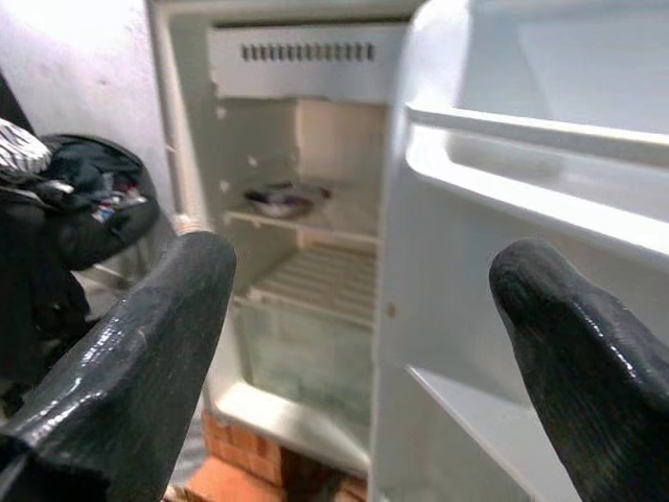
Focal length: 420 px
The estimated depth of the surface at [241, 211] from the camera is 0.752 m.
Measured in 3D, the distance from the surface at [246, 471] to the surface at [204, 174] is 0.654 m.
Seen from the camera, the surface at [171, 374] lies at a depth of 0.069 m.
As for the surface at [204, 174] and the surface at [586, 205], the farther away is the surface at [204, 174].
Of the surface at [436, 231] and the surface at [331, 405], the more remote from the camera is the surface at [331, 405].
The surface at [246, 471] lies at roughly 0.919 m from the camera.
